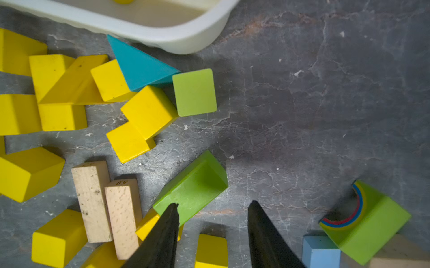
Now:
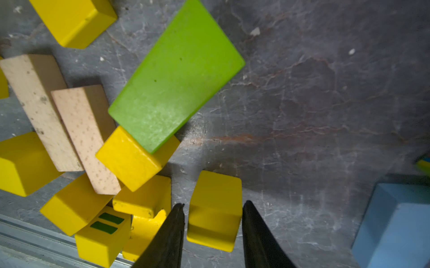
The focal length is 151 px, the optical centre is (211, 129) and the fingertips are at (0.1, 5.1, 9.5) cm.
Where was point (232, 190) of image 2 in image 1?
[220, 247]
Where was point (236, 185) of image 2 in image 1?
[223, 243]
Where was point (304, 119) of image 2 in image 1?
[260, 200]
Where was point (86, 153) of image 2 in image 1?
[118, 228]
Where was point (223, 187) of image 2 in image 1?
[215, 246]
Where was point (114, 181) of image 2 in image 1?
[136, 247]
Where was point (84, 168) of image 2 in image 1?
[113, 238]
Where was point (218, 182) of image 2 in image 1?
[211, 242]
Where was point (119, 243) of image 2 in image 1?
out of view
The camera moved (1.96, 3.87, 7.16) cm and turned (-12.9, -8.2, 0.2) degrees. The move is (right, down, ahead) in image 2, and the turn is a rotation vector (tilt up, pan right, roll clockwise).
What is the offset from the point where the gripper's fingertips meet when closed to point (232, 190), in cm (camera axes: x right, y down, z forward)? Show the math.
Match in image 1: (220, 247)
Lens distortion: small, but non-square pixels can throw off triangulation
Estimated depth: about 9.8 cm
Right of the camera: about 1.4 cm
Down from the camera: about 3.7 cm
Offset = (right, down, depth) - fingertips = (1.4, 3.7, 9.8) - (0.1, 5.1, 9.5) = (1.3, -1.4, 0.3) cm
Is that point where the fingertips would close? maybe
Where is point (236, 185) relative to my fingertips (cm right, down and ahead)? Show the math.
Match in image 1: (223, 243)
Lens distortion: small, but non-square pixels can throw off triangulation
Estimated depth: about 10.2 cm
Right of the camera: about 1.7 cm
Down from the camera: about 3.5 cm
Offset = (right, down, depth) - fingertips = (1.7, 3.5, 10.2) - (0.1, 5.1, 9.5) = (1.6, -1.6, 0.7) cm
Is that point where the fingertips would close? maybe
